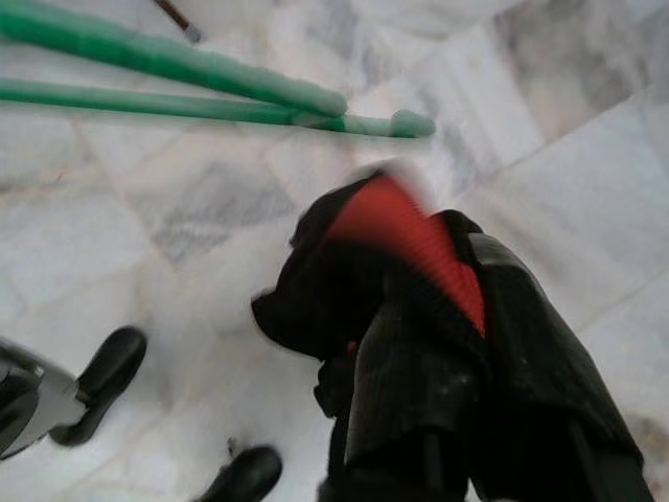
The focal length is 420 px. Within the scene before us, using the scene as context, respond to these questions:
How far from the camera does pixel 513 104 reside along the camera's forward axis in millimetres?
867

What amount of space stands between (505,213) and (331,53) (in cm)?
46.7

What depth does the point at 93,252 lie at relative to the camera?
2.381 ft

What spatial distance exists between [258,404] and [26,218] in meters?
0.515

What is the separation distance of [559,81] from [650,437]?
2.306 ft

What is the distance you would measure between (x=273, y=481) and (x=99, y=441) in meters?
0.273

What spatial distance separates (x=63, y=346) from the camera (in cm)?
67.9

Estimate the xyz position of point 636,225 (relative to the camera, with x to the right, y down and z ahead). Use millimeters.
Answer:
(586, -41, 829)

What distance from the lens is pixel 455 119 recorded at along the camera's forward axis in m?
0.843

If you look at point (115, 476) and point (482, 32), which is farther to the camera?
point (482, 32)

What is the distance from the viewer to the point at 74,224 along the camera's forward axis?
73.8cm

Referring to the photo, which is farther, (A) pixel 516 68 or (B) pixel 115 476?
(A) pixel 516 68

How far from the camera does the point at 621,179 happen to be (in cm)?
85.1

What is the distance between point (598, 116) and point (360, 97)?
1.644ft

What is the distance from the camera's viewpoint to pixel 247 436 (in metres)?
0.666

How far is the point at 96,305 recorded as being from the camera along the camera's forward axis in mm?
702

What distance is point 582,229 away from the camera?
81.4cm

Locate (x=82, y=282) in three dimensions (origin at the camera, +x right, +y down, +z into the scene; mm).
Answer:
(-428, 62, 710)

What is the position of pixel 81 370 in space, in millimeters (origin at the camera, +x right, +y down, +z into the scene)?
(-406, 198, 670)

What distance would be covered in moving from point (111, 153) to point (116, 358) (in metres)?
0.373
